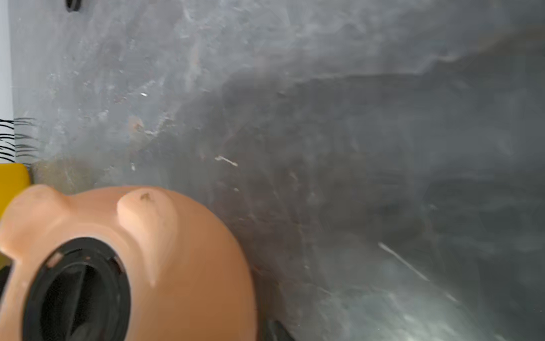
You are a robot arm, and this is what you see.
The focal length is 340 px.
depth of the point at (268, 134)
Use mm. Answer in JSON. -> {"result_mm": 155}
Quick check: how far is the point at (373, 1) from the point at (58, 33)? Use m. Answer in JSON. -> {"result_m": 0.359}
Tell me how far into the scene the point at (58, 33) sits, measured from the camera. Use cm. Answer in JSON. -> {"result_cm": 33.1}
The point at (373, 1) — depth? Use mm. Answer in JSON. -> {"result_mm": 123}
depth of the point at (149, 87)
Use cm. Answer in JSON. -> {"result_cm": 21.4}
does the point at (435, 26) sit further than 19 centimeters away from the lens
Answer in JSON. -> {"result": false}
